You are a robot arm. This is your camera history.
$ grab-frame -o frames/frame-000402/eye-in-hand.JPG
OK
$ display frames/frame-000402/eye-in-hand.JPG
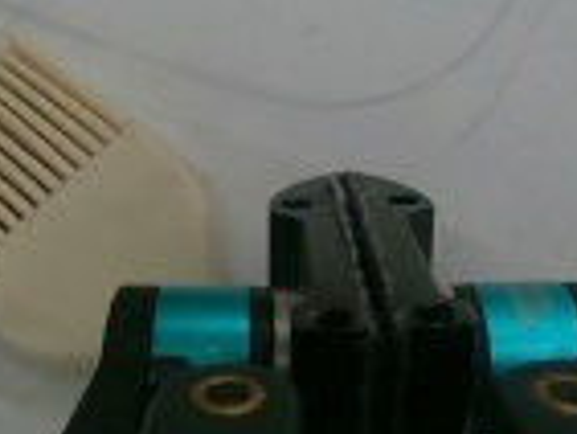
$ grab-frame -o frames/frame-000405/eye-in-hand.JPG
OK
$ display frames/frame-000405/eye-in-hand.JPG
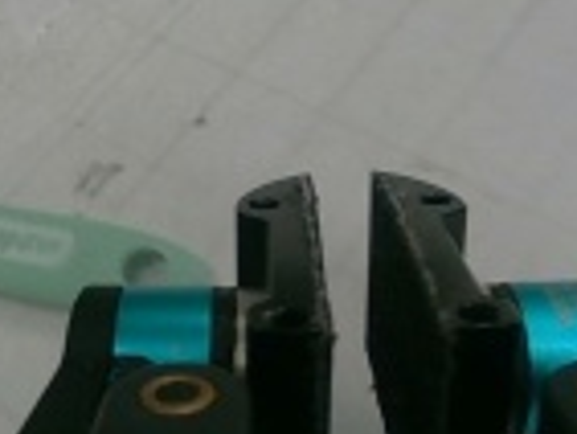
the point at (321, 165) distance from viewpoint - 6.0 in
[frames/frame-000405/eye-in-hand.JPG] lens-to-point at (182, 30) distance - 6.8 in
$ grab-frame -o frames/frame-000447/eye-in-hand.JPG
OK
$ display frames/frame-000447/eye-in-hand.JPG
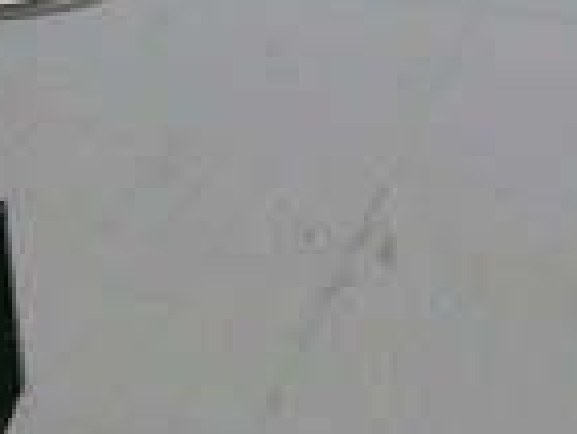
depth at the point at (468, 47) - 14.2 in
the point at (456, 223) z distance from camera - 10.8 in
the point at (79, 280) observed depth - 10.4 in
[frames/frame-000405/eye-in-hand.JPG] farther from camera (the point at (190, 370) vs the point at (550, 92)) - the point at (550, 92)
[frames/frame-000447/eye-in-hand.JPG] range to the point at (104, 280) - 10.4 in
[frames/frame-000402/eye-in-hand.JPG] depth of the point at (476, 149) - 4.8 in
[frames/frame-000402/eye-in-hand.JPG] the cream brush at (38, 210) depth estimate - 4.8 in
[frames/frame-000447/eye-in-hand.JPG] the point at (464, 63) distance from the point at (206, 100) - 4.0 in
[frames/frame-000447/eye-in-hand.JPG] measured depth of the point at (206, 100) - 13.4 in
